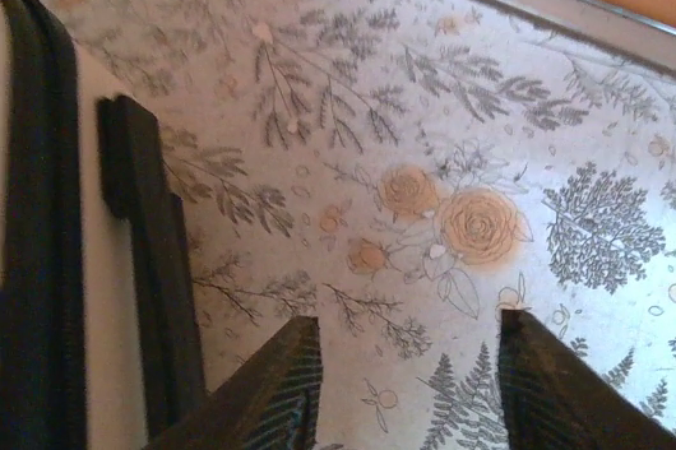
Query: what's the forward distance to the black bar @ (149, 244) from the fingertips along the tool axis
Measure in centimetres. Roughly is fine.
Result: 7 cm.
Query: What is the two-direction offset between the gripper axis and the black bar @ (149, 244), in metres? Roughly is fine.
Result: Left: 0.09 m; down: 0.03 m.
